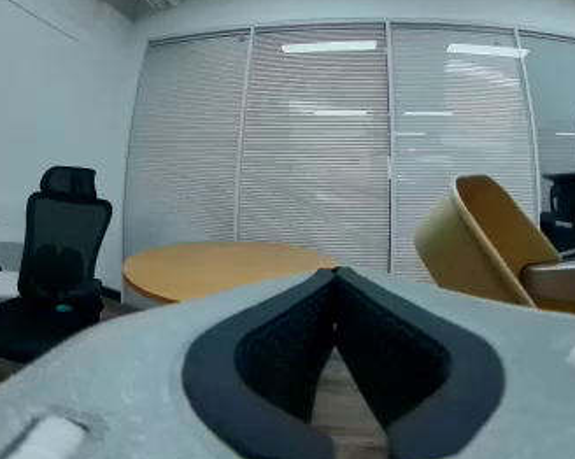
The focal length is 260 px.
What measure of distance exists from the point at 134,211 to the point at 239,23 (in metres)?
1.801

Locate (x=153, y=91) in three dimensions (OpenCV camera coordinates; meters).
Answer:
(-1.222, -1.099, 2.037)

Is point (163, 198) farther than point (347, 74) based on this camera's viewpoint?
Yes

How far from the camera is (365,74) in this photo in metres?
1.577

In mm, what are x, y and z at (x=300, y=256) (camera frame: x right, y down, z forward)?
(69, 147, 1481)

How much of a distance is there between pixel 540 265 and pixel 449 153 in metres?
1.722

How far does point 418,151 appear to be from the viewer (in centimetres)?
158.4

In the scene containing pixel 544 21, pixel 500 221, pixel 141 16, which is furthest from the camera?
pixel 141 16

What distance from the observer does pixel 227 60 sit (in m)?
1.825

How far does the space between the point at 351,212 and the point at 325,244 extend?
0.928ft

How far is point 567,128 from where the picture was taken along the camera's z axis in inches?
48.40

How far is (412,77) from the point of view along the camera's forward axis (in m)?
1.493

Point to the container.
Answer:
(489,237)

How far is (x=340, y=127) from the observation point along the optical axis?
1689 millimetres

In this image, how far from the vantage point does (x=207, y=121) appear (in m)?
1.934

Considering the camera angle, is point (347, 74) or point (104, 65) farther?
point (104, 65)

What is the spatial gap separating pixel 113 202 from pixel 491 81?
320.9cm

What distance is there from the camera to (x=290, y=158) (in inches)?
71.43
